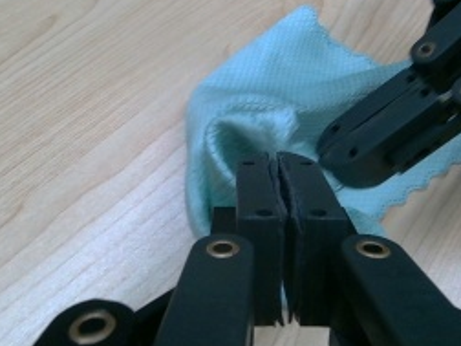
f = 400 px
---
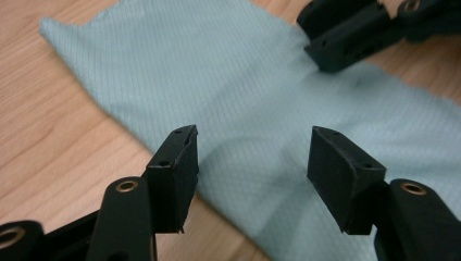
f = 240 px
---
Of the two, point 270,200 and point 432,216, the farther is point 270,200.
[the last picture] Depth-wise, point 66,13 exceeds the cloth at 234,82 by 3.1 centimetres.
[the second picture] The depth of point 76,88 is 13.7 centimetres.
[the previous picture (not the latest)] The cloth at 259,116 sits 16.0 centimetres from the camera.
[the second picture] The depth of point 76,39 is 15.0 centimetres.
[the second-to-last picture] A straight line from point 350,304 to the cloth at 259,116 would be 10.2 centimetres long.
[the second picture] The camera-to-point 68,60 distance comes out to 14.1 centimetres.
